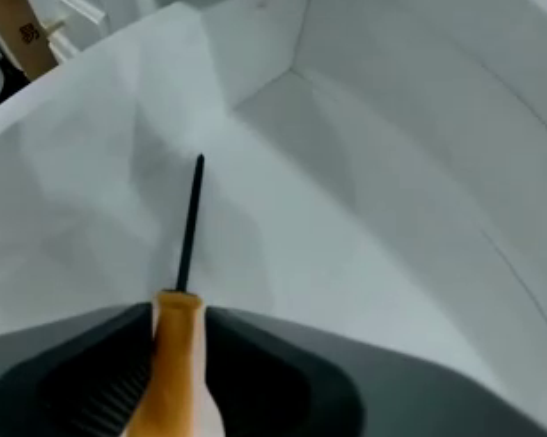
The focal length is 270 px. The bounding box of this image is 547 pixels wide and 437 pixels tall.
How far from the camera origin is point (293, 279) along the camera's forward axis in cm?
15.1

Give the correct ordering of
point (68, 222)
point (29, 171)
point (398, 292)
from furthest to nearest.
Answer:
point (398, 292)
point (68, 222)
point (29, 171)

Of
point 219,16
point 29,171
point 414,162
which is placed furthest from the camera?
point 414,162

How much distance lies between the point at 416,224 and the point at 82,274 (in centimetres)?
20.4

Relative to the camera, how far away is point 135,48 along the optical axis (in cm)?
8.5

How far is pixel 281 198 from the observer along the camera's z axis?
0.163 m

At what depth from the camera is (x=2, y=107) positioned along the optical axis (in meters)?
0.061

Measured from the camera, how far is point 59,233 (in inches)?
4.99

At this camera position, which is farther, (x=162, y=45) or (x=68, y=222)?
(x=68, y=222)

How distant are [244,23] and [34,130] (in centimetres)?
11.7

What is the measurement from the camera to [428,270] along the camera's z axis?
0.543ft

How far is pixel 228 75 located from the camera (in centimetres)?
14.4

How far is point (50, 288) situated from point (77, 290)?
0.71 inches

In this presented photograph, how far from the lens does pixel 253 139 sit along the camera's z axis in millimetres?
171

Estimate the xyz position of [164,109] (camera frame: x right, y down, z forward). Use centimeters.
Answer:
(-5.5, -5.7, 12.4)

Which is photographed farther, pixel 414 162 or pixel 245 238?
pixel 414 162

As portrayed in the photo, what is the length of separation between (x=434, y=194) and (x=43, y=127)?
0.746ft

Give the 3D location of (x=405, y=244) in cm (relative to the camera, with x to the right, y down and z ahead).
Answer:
(8.1, 1.6, 16.8)

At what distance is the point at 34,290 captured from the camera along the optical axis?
0.381ft

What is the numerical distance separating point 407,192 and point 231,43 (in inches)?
5.64

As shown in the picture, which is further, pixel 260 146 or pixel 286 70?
pixel 286 70

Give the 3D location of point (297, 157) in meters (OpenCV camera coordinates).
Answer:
(0.016, -0.038, 0.172)

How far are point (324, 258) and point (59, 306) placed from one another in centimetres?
15.4
